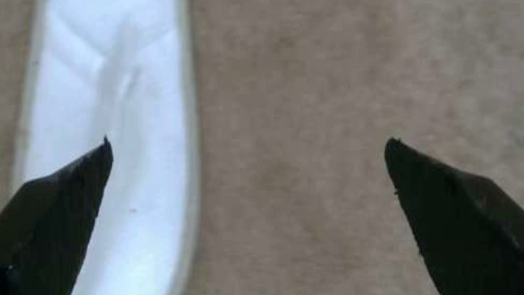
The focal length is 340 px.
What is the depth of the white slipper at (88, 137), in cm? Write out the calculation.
True span ≈ 11.0 cm
Edge pixels: (18, 137), (197, 137)
Span in pixels = 197 - 18 = 179 px
Distance from the camera = focal length × true span / span in pixels = 340 × 11.0 / 179 = 20.9 cm
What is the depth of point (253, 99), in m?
0.236
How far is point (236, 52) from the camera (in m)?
0.234
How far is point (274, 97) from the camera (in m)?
0.238
